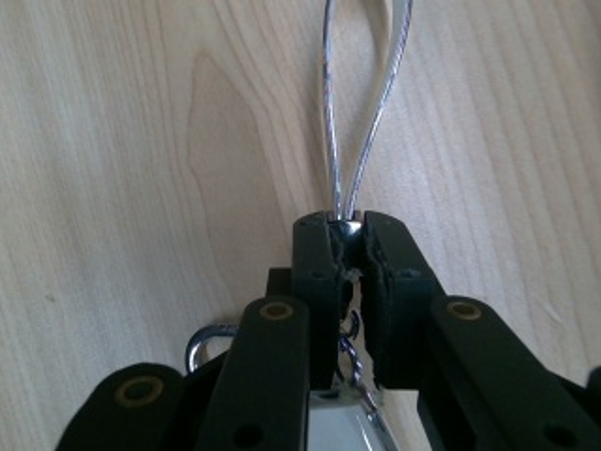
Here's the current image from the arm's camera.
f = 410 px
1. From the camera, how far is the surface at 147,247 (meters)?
0.123 meters, roughly.
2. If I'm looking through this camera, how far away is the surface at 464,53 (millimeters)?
That's 120 millimeters.
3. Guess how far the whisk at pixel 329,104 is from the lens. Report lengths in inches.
The camera is 4.7 inches from the whisk at pixel 329,104.
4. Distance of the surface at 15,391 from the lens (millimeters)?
124 millimeters.
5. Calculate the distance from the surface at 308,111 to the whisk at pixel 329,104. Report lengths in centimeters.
It's about 0.6 centimeters.
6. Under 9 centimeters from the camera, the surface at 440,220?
no
